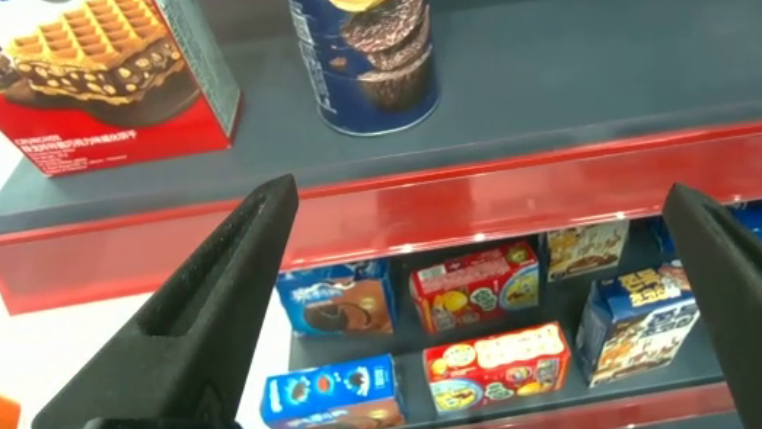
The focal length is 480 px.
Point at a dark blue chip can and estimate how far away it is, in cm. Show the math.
Position in the image: (364, 43)
Opposite edges: (300, 50), (430, 27)
Size in pixels = √((430 − 300)² + (50 − 27)²) = 132 px
True size ≈ 5.8 cm
Distance = focal length × true size / size in pixels = 480 × 5.8 / 132 = 21.1 cm
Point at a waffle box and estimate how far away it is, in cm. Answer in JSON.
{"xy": [95, 63], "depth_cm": 19.6}
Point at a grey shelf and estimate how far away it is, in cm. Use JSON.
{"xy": [634, 63], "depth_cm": 25.2}
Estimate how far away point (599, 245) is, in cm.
56.6
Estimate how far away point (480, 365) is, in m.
0.462
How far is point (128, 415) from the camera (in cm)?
6.6
